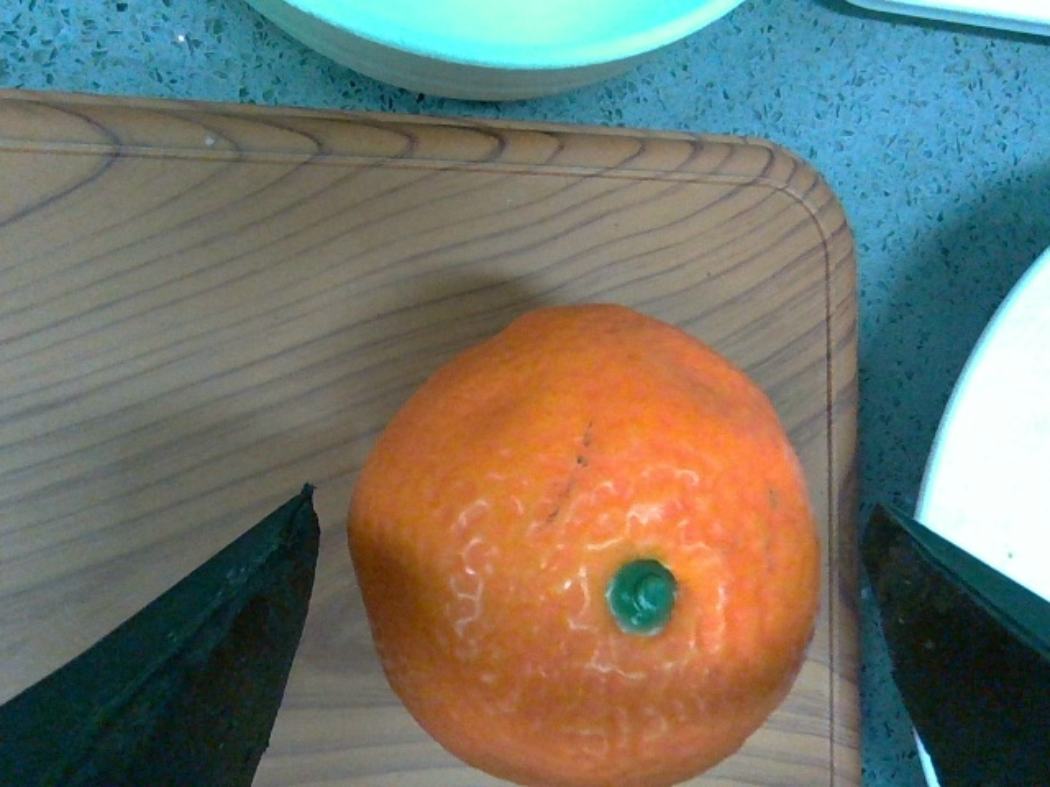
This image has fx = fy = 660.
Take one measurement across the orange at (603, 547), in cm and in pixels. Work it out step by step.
Real size: about 6.2 cm
Edge pixels: (367, 615), (806, 490)
Size in pixels = sqrt((806 - 367)^2 + (615 - 490)^2) = 456 px
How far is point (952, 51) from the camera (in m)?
0.186
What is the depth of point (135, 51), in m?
0.138
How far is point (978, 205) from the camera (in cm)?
18.8
